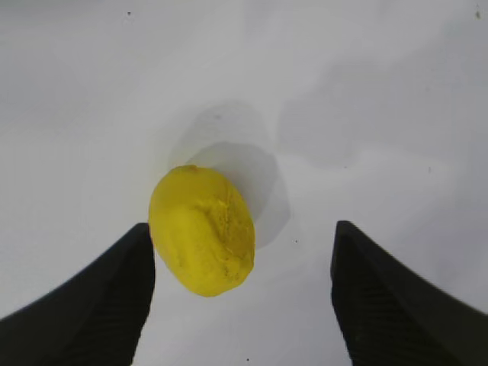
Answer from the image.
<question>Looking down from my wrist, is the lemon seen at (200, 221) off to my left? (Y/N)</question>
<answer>Y.</answer>
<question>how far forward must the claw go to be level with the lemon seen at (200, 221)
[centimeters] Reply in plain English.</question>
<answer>The lemon seen at (200, 221) lies ahead of the gripper tips, along the gripper axis, by 5.3 centimeters.</answer>
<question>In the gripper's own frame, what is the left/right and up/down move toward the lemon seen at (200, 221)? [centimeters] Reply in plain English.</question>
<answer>The alignment correction needed for the lemon seen at (200, 221) in the end effector's frame is 1.9 centimeters left and 2.4 centimeters down.</answer>
